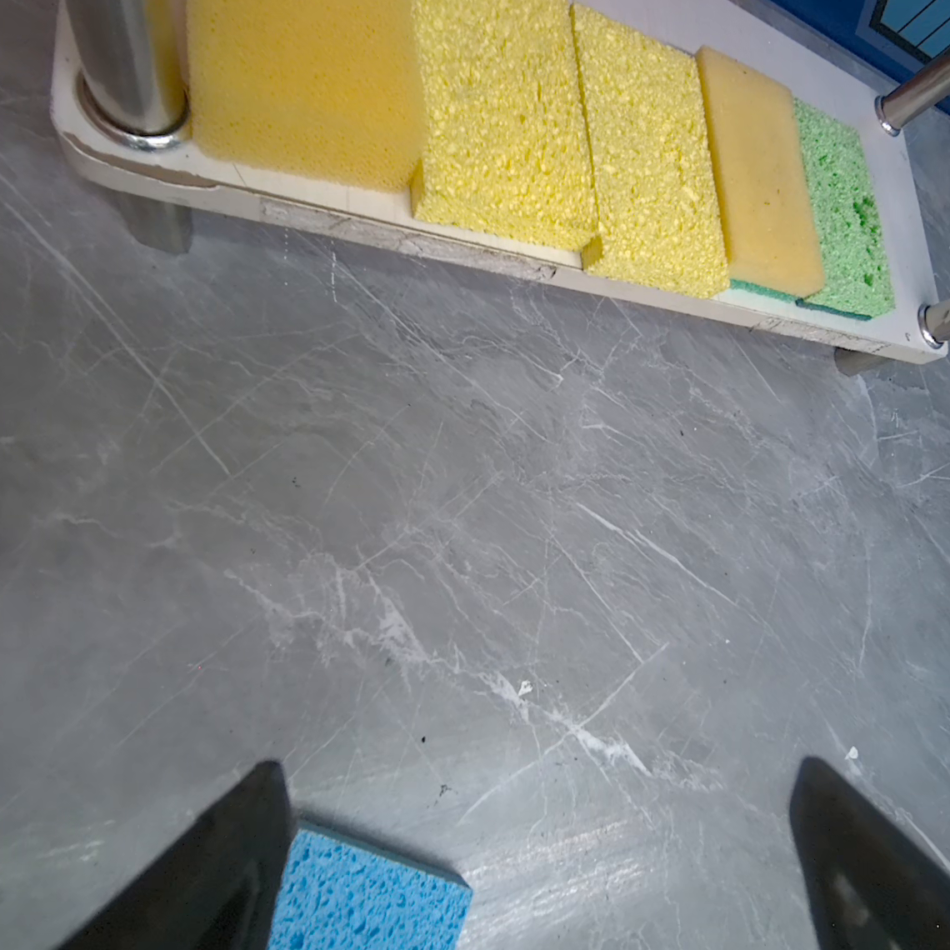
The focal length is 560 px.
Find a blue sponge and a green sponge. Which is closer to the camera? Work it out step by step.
Blue sponge: at (372, 913), depth ≈ 20.7 cm
Green sponge: at (855, 292), depth ≈ 31.8 cm
Depths: 20.7 < 31.8
Closer to the camera: blue sponge
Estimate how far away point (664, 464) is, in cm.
33.6
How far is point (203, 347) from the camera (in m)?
0.228
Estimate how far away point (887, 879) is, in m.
0.071
